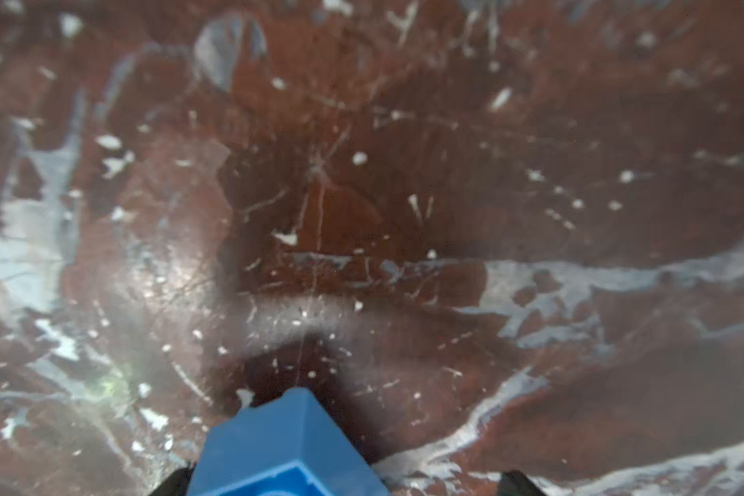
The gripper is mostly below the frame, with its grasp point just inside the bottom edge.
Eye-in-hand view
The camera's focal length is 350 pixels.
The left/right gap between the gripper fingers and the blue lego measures 0.5 inches left.
